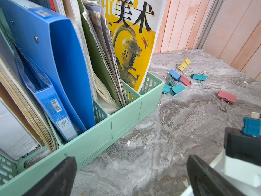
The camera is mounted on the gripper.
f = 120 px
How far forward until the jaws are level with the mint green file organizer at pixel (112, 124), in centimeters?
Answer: 11 centimeters
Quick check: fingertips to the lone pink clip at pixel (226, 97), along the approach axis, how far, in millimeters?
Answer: 280 millimeters
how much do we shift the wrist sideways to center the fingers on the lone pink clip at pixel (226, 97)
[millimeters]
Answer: Right by 314 millimeters
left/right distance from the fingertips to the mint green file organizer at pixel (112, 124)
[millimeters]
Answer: Left by 36 millimeters
